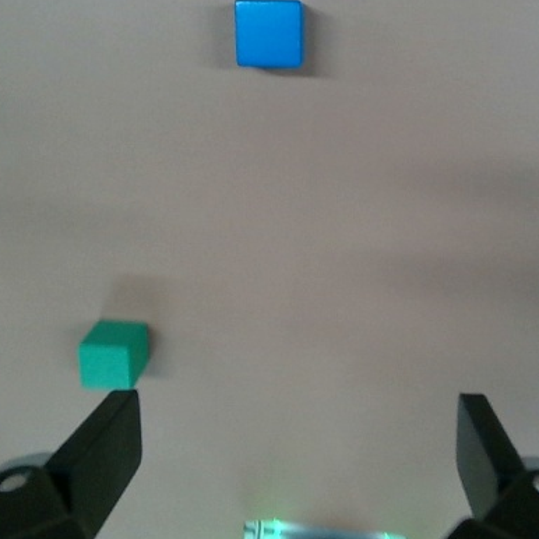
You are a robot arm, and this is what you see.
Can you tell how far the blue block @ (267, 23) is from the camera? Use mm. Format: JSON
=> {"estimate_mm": 430}
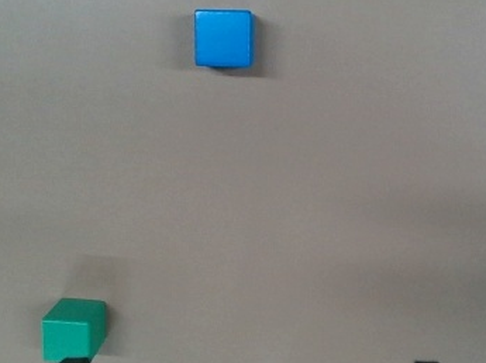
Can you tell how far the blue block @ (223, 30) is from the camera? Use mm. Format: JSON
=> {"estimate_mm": 504}
